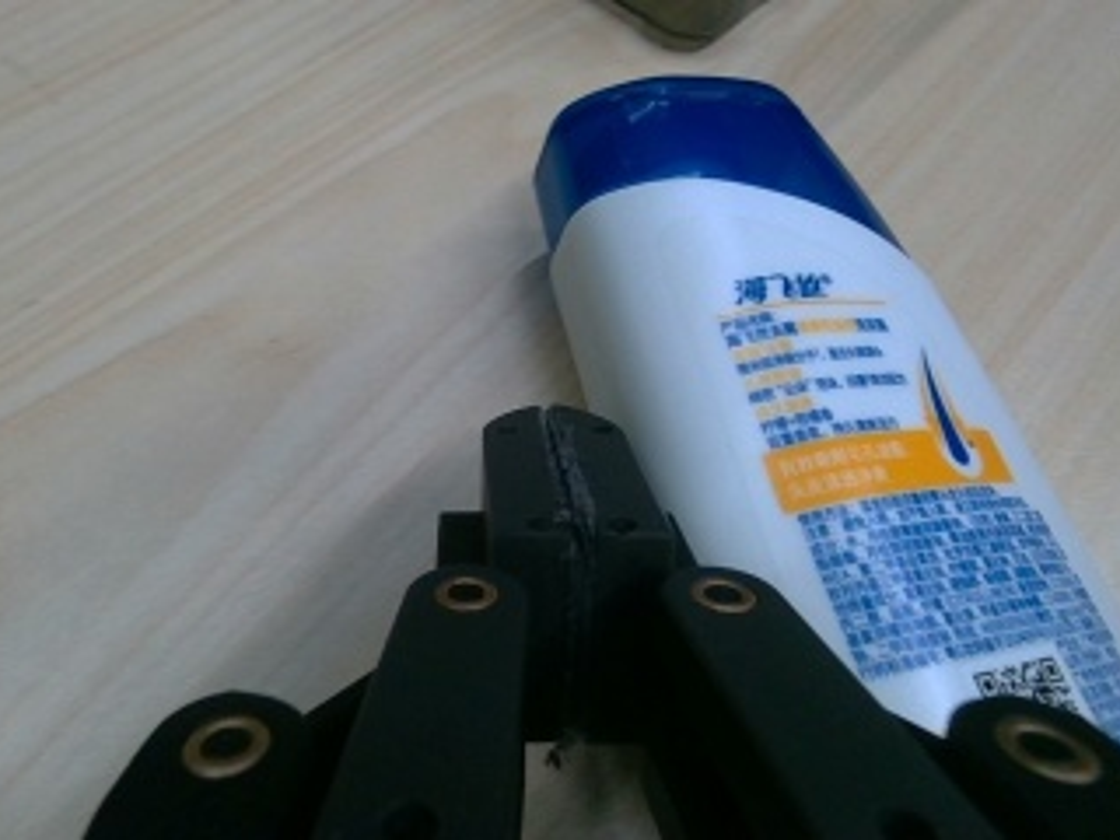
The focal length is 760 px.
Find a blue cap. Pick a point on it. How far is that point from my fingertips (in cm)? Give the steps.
Where the fingertips would meet: pixel (544, 470), depth ~ 11.4 cm
Blue cap: pixel (677, 127), depth ~ 11.6 cm
Ahead = object depth - fingertip depth = 11.6 - 11.4 = 0.2 cm
Right of the fingertips ~ 2.1 cm
Down from the fingertips ~ -5.2 cm
Straight-line distance = sqrt(ahead**2 + right**2 + down**2) = sqrt(0.2**2 + 2.1**2 + (-5.2)**2) = 5.6 cm
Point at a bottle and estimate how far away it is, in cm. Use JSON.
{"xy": [771, 302], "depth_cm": 10.2}
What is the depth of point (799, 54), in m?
0.173
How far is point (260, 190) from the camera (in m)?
0.144
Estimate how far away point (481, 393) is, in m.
0.129
